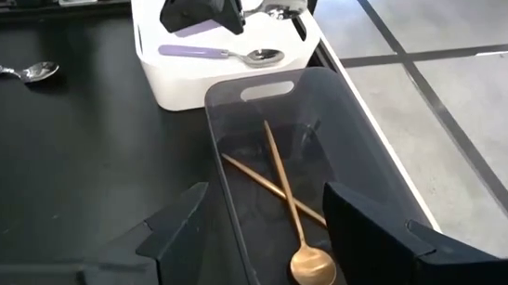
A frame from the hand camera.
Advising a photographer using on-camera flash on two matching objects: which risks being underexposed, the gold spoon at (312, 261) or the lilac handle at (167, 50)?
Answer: The lilac handle.
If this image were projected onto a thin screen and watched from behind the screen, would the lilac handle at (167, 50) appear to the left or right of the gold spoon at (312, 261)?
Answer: Right.
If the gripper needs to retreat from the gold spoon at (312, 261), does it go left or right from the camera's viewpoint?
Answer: Left.
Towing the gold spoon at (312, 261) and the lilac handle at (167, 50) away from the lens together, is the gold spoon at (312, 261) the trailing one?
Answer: Yes.
